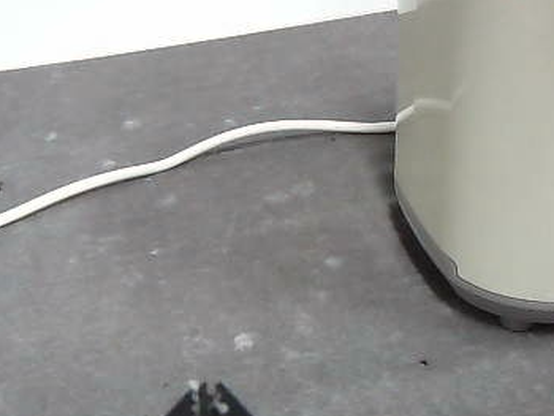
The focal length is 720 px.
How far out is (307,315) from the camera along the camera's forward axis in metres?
0.34

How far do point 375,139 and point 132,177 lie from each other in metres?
0.17

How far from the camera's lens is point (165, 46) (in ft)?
2.47

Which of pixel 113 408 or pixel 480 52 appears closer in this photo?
pixel 480 52

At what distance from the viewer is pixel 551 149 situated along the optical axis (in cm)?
26.2

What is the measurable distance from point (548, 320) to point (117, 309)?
0.20 meters

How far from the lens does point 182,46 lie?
29.26 inches

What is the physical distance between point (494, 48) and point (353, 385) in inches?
5.56

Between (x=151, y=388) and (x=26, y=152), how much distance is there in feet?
1.00

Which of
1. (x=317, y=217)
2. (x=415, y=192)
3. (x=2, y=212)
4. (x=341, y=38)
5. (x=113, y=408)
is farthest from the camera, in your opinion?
(x=341, y=38)

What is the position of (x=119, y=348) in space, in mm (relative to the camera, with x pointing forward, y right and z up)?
(335, -75, -67)

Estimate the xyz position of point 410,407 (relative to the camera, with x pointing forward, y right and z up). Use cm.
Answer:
(28.8, 5.3, -8.0)

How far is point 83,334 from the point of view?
1.138 ft

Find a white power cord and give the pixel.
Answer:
(59, 196)

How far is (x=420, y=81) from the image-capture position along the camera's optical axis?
33.3 centimetres

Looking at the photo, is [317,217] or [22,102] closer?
[317,217]

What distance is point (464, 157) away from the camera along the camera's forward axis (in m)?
0.30

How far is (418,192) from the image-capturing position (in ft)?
1.18

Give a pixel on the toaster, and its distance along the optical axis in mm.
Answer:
(551, 103), 255 mm
